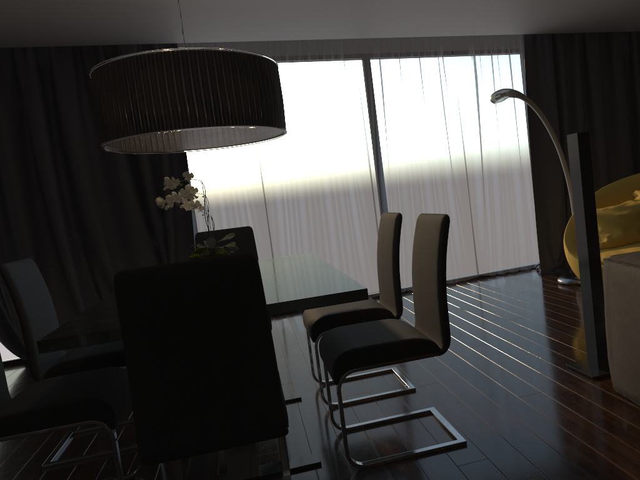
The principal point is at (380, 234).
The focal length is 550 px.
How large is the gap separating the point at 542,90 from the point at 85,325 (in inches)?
205

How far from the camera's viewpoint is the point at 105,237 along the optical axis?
4662 millimetres

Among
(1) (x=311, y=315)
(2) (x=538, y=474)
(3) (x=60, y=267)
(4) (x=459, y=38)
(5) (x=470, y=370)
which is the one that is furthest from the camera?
(4) (x=459, y=38)

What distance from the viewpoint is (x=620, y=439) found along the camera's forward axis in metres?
2.18

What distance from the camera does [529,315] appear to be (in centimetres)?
428

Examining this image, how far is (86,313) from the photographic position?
2.10 m

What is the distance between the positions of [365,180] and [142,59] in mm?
3599

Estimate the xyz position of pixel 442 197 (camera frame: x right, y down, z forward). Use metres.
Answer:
(0.66, -0.40, 5.89)

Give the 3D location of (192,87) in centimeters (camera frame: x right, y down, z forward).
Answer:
(-73, -57, 212)

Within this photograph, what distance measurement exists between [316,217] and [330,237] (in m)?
0.25

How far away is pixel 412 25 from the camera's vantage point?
482 cm

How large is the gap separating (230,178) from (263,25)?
1.46m

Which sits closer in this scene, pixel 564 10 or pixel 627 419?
pixel 627 419

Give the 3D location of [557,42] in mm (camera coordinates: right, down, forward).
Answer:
(1894, -2052, 5865)

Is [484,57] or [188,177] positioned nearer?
[188,177]

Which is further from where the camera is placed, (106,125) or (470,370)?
(470,370)

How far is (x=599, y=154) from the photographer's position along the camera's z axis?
6109 mm

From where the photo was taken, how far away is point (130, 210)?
4.70 meters

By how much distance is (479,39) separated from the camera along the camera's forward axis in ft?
19.7

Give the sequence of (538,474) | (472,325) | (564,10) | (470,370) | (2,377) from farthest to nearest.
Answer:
(564,10)
(472,325)
(470,370)
(2,377)
(538,474)

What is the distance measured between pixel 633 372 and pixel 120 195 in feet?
13.6

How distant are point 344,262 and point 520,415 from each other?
3.26 meters

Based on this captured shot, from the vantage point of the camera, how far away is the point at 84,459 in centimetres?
259
